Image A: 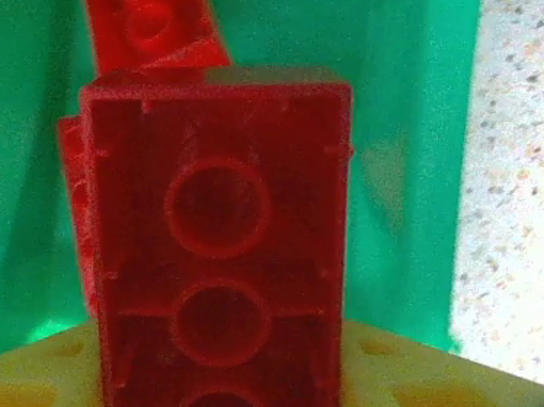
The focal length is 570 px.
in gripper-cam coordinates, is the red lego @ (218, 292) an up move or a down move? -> up
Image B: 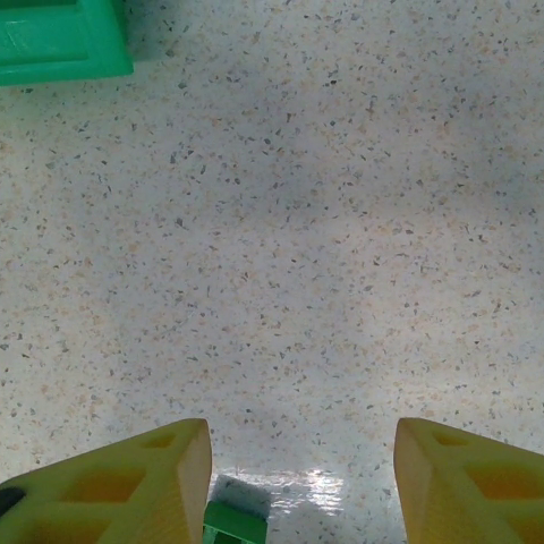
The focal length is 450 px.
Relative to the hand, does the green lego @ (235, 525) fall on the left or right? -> left
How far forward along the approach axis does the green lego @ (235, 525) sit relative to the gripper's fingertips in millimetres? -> 67
